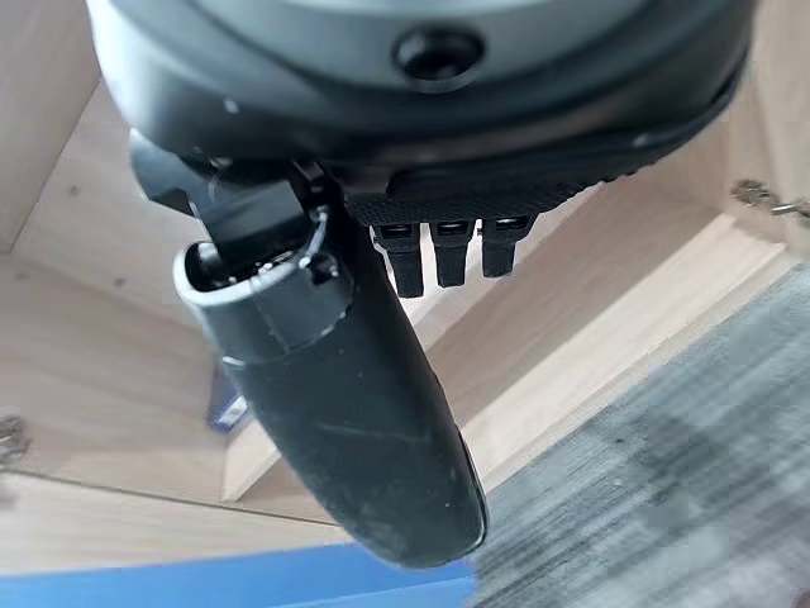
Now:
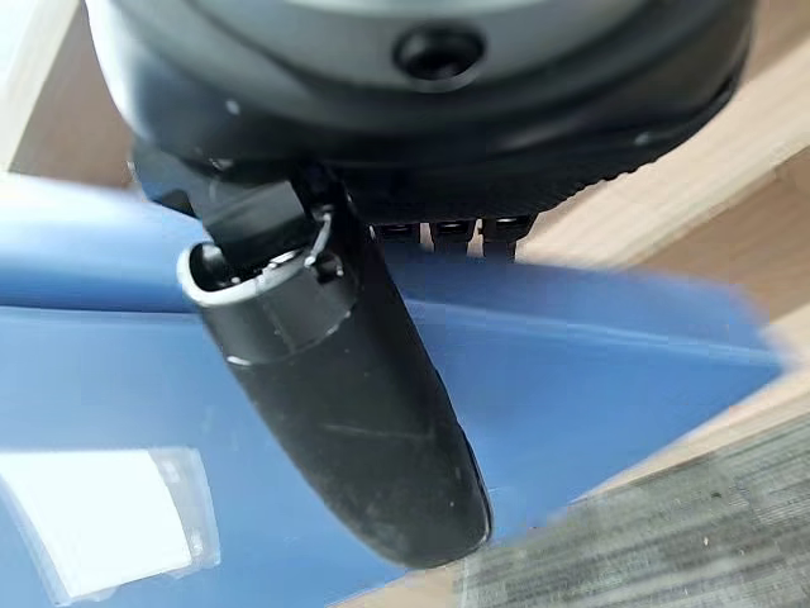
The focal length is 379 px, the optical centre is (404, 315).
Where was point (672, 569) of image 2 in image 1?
[596, 513]
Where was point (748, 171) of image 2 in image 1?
hidden
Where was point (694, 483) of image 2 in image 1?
[600, 434]
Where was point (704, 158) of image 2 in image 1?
hidden
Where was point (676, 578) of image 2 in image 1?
[600, 520]
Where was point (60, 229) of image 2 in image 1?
out of view
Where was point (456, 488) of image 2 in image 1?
on the gripper
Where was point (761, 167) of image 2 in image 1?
hidden
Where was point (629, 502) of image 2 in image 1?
[554, 463]
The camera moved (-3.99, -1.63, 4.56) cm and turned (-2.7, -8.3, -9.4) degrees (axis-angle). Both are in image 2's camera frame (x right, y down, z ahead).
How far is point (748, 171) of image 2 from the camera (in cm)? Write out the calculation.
In image 1: hidden, so can't triangulate
Depth by eye ~ 28.5 cm
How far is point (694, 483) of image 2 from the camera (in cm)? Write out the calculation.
In image 1: (600, 434)
Lens distortion: small
Without the rotation = (600, 434) rotated by (2.7, 8.3, 9.4) degrees = (648, 461)
Parallax in x = 648 - 694 = -46 px
Pixels from centre = 648 - 404 = 244 px
Depth = (focal length * move right - pixels from centre * move ahead) / parallax = (379 * (-3.99) - 244 * 4.56) / (-46) = (-1512.21 - 1112.64) / (-46) = -2624.85 / (-46) = 57.1 cm
